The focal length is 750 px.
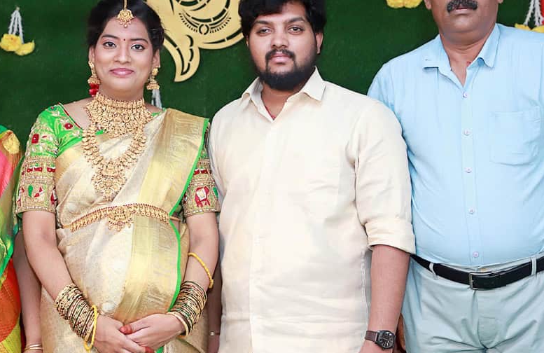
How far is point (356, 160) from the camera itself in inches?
82.1

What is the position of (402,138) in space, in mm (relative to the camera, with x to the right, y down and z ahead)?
(377, -110, 2203)

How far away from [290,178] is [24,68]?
1563 mm

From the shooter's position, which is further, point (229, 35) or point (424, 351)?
point (229, 35)

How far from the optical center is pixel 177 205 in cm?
215

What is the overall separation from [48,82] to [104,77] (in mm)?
1051

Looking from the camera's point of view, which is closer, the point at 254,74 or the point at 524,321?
the point at 524,321

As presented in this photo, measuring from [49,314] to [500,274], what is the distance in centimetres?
127

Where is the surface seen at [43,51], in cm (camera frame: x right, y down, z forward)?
(-96, -52, 310)

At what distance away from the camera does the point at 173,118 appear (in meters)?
2.28

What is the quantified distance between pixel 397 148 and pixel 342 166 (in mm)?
161

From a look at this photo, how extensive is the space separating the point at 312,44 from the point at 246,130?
31cm

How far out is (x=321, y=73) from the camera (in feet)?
10.4

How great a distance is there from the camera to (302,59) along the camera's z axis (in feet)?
7.01

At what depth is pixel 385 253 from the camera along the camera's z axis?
2.01 m

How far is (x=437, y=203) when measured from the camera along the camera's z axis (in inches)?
85.1

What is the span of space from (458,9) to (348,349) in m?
1.01

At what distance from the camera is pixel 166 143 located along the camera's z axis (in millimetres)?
2206

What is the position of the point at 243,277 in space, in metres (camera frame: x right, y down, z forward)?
(-0.08, 0.28, 2.06)

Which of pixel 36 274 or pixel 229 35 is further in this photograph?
pixel 229 35

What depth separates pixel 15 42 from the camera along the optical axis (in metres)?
3.05
